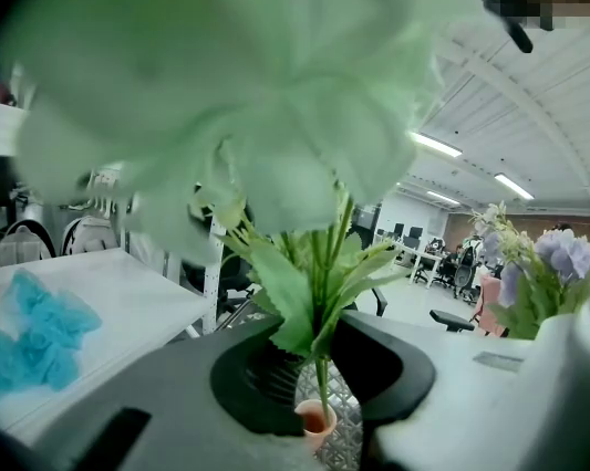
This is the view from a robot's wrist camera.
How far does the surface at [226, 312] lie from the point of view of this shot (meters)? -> Its depth is about 1.243 m.
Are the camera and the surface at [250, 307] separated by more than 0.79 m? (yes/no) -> No.
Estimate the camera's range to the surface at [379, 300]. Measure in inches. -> It's 30.7 in away.
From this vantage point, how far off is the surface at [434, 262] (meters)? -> Close to 3.054 m.
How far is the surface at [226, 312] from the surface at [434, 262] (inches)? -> Approximately 163.1 in.
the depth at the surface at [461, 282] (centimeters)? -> The depth is 273.4 cm.
